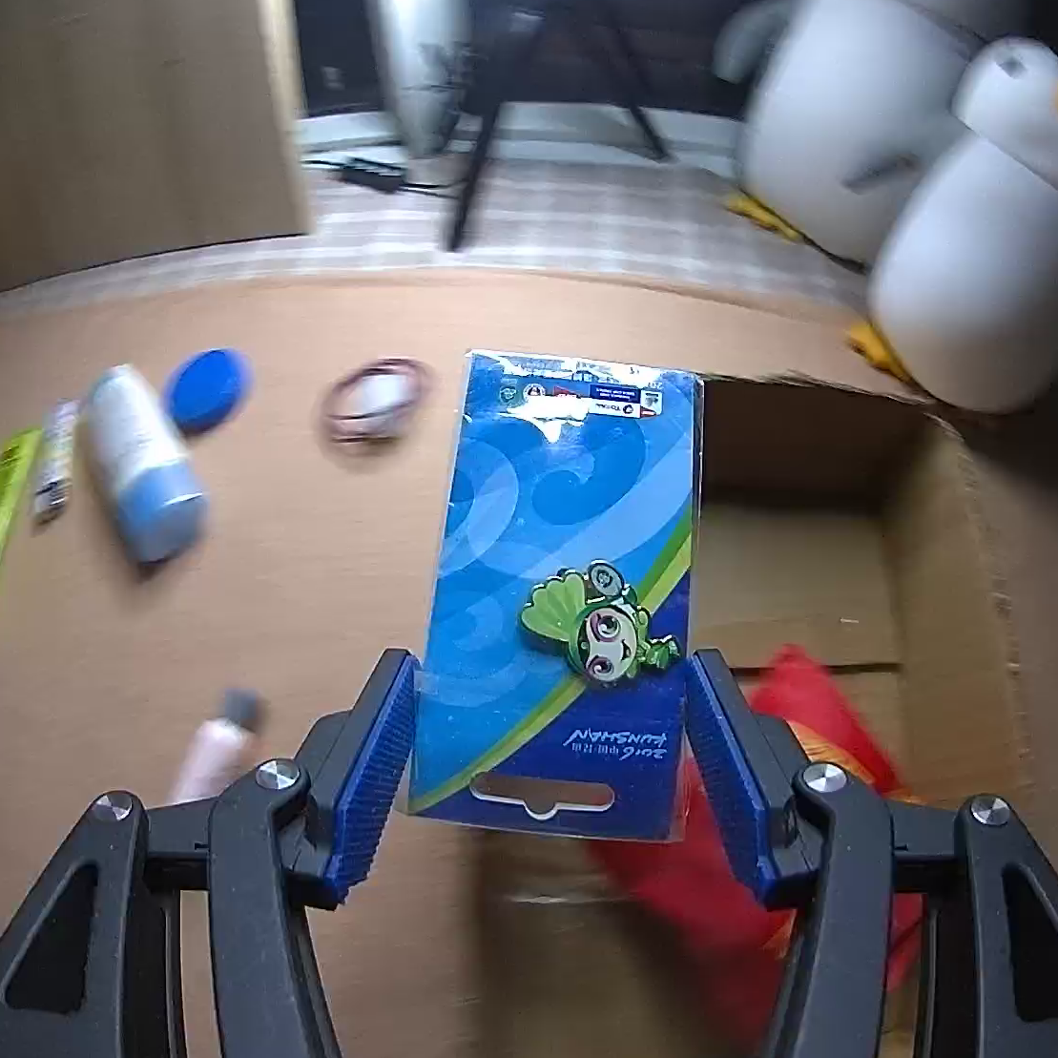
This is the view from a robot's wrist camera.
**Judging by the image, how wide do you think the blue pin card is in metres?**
Around 0.05 m.

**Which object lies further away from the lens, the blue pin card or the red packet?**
The red packet.

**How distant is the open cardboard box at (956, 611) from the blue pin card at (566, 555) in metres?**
Around 0.16 m.

